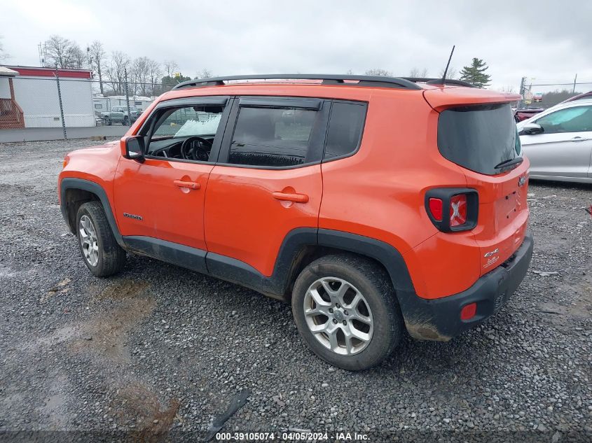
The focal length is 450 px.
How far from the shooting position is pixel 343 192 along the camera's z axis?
8.82 feet

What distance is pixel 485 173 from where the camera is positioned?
8.52 feet

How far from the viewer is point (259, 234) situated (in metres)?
3.09

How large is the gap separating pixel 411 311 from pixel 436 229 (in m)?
0.51

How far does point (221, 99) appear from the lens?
3459 mm

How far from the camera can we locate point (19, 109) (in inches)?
1098

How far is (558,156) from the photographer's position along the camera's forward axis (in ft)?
25.7

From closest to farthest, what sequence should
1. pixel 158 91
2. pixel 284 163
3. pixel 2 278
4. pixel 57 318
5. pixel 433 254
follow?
pixel 433 254 < pixel 284 163 < pixel 57 318 < pixel 2 278 < pixel 158 91

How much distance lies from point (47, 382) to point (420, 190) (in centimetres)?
262

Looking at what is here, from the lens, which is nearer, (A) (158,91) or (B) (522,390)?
(B) (522,390)

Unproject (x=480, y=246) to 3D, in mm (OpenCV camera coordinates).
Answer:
(1033, 141, 2521)

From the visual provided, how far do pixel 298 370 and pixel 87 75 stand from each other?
110 feet

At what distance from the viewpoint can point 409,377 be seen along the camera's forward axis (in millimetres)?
2891

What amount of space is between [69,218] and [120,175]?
3.82 feet

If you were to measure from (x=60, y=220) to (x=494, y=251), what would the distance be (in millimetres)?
6079

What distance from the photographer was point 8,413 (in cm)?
262

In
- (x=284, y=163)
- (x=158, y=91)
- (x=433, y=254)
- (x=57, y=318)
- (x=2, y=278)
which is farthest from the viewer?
(x=158, y=91)

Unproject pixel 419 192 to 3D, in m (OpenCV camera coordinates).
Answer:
(0.67, -0.16, 2.45)

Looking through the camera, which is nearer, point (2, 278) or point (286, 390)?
point (286, 390)

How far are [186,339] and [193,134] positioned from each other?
195cm

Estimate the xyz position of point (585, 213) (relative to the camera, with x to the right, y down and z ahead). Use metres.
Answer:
(4.12, -0.11, 6.41)

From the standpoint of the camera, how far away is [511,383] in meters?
2.79

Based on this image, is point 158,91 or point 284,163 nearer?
point 284,163
